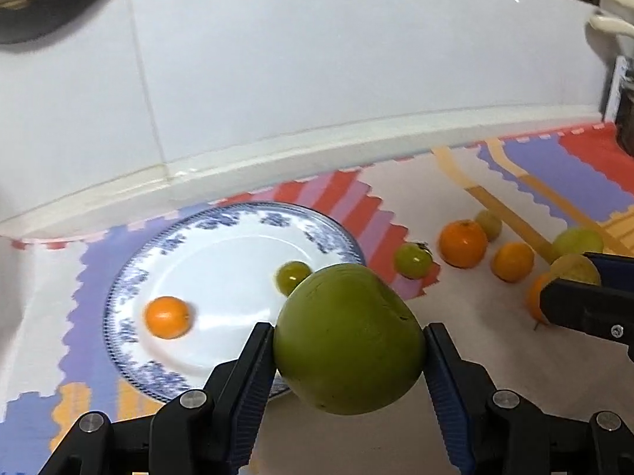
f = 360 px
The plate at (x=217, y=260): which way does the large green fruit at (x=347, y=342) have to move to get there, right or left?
left
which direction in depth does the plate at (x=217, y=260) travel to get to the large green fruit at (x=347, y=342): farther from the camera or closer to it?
closer
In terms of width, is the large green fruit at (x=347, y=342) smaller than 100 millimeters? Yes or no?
yes
